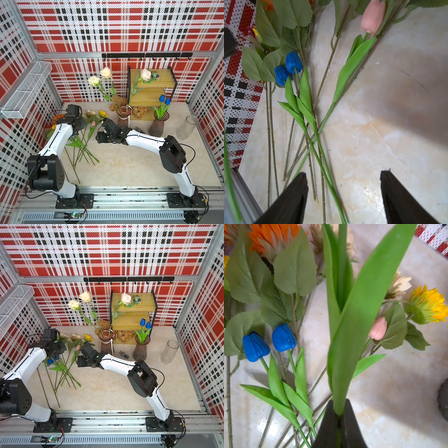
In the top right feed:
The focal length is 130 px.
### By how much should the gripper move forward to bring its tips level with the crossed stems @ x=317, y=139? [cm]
Roughly 12.3 centimeters.

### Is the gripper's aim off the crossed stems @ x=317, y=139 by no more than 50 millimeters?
no

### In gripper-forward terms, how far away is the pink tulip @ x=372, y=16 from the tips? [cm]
16.3 centimeters.

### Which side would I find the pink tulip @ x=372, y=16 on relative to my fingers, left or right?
Right.

